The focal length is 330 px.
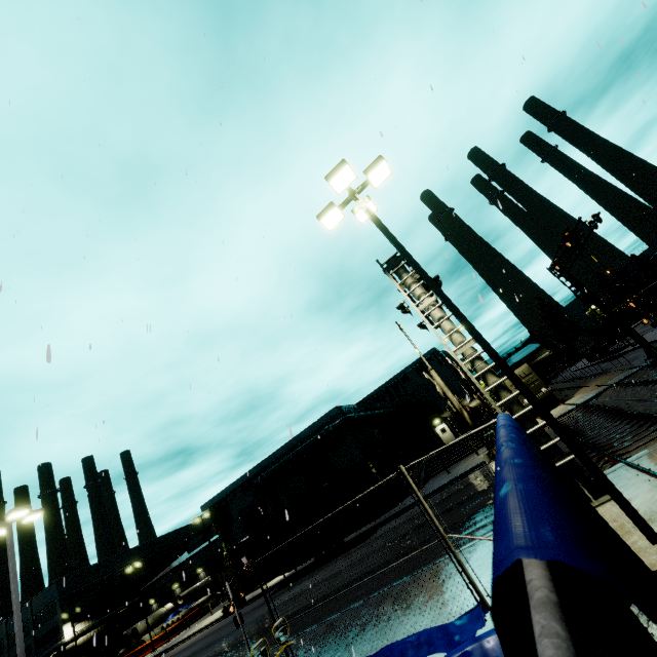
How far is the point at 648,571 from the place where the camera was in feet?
9.90

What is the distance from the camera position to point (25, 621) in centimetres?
5250

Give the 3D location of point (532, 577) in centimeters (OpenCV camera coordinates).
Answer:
(30, 37, 48)

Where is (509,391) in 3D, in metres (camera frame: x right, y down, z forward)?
(5.18, 1.80, 9.39)

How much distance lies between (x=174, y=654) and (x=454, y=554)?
36851 mm

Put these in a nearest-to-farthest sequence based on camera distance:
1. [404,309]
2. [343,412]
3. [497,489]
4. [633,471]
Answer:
[497,489]
[633,471]
[404,309]
[343,412]

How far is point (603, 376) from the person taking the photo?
27.3 meters

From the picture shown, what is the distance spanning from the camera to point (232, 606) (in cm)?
1330

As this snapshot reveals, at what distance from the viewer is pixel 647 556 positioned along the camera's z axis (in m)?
5.39

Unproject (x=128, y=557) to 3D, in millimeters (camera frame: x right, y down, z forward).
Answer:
(-36336, 41753, 59781)

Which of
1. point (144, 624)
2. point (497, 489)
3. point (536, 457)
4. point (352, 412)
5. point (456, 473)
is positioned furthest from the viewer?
point (144, 624)

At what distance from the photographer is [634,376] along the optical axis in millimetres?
20578

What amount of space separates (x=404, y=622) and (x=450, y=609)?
4.81 feet

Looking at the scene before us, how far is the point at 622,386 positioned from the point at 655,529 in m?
18.3

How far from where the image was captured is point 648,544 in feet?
18.5

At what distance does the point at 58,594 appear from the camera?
49688 mm

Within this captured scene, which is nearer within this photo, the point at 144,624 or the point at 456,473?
the point at 456,473

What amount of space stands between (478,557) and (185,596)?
5254 cm

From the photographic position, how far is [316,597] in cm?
1736

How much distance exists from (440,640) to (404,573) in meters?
6.98

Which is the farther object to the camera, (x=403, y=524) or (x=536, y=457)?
(x=403, y=524)

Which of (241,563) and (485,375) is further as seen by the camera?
(241,563)

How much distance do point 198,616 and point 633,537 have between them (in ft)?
184
